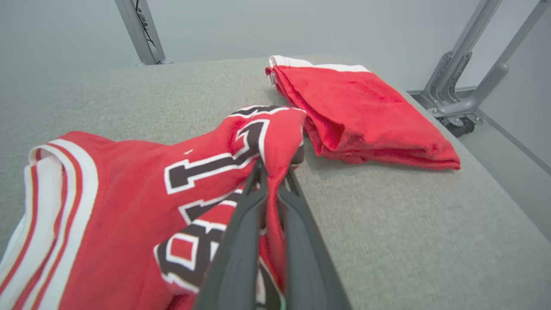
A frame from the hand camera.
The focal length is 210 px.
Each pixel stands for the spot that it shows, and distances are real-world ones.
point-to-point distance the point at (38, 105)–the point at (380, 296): 0.417 meters
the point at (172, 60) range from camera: 0.618 meters
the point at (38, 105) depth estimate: 0.253 meters
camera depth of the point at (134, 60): 0.592 meters
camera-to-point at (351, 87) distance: 0.230 meters
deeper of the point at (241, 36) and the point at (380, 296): The point at (241, 36)
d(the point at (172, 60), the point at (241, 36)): 0.214 meters
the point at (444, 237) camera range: 0.159 meters
